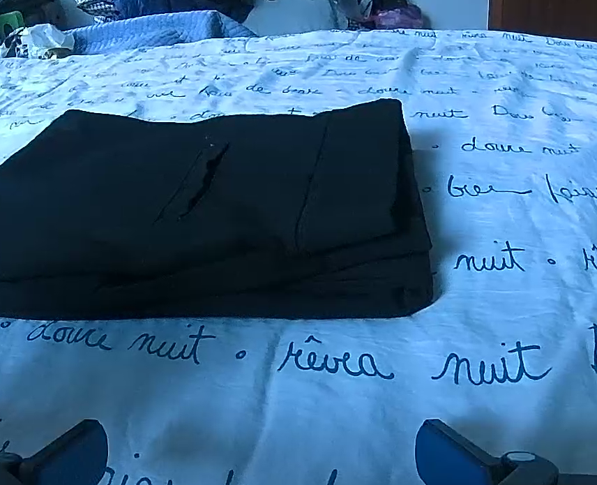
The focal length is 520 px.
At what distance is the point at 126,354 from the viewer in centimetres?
20.1

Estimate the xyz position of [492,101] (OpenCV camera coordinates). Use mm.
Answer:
(162, -121, 406)

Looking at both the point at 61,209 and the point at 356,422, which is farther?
the point at 61,209

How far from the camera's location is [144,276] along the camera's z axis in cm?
21.9

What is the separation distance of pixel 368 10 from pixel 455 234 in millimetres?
2127

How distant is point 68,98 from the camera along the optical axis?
0.542 metres

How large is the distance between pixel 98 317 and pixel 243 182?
10.2 centimetres

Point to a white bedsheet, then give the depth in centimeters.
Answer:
(583,270), 22.2 centimeters

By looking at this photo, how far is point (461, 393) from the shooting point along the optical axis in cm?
17.5

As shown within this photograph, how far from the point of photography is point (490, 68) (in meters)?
0.485

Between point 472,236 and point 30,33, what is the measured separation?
1.202 meters

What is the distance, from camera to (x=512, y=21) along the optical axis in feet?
6.908

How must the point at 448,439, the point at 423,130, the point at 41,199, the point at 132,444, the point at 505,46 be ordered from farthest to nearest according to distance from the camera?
the point at 505,46, the point at 423,130, the point at 41,199, the point at 132,444, the point at 448,439

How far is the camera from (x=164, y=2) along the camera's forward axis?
1838mm

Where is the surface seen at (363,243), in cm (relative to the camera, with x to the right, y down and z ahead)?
(2.8, 0.0, 22.6)

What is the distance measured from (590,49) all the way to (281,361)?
2.049 feet

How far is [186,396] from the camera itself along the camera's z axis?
7.14 inches

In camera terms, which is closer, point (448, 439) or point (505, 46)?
point (448, 439)
